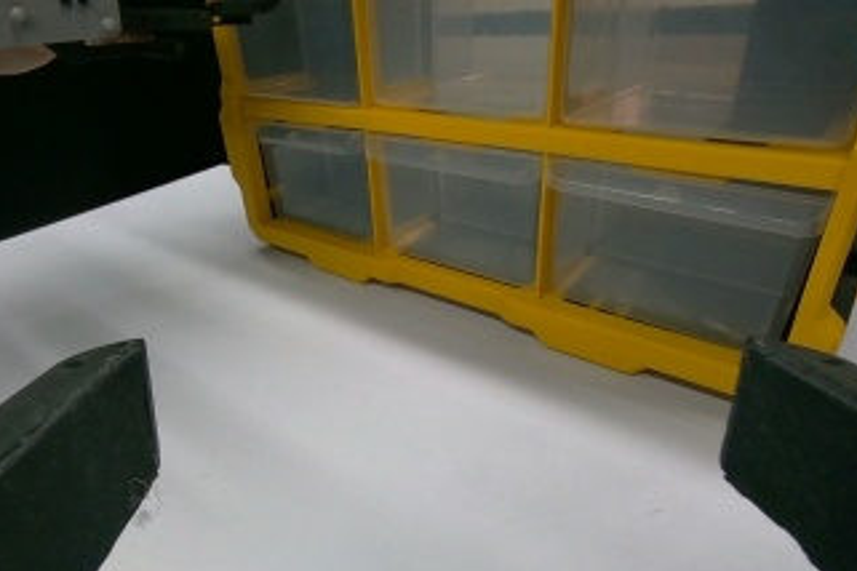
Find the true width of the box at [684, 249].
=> 10.9 centimetres
